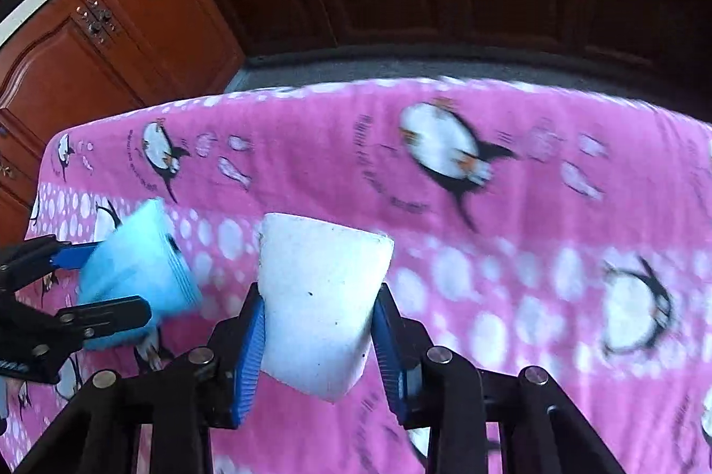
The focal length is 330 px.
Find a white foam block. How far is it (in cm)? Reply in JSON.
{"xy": [323, 273], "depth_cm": 10.1}
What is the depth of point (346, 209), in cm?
17.4
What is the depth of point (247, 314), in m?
0.097
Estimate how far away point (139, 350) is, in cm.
19.3
